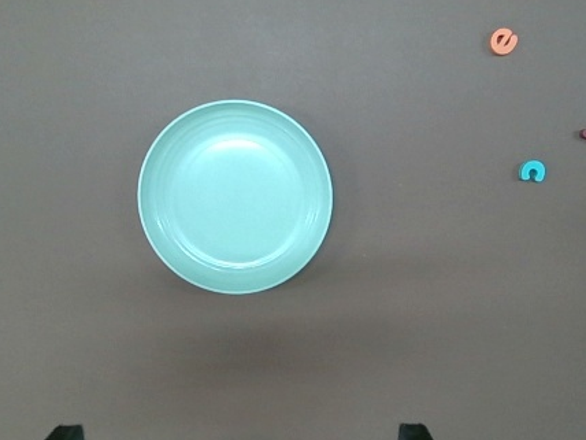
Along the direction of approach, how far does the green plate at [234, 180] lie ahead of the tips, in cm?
39.7 centimeters from the fingertips.
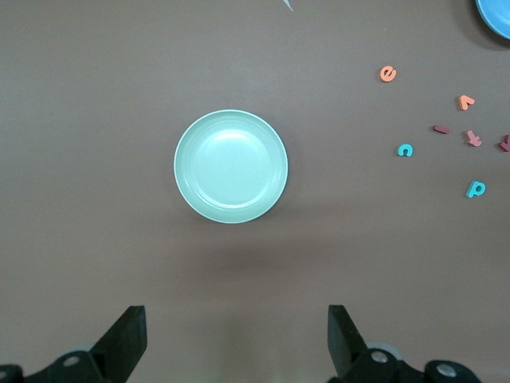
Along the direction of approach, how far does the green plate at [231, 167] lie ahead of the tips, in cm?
39.6 centimeters from the fingertips.
